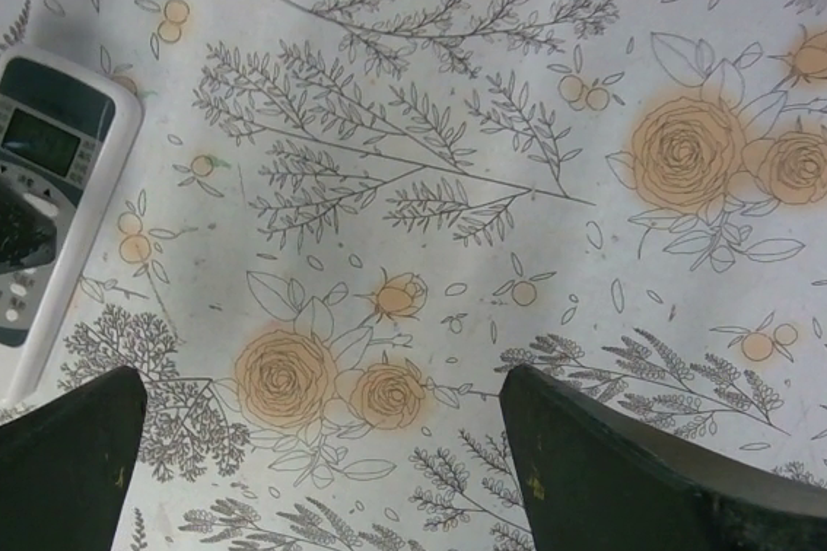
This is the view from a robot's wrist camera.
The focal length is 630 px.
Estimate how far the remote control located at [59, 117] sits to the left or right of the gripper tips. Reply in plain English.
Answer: Probably 96 mm to the left.
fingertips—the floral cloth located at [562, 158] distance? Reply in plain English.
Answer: The fingertips are 142 mm from the floral cloth located at [562, 158].
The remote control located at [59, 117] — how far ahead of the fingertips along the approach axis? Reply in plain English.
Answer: 116 mm along the approach axis.
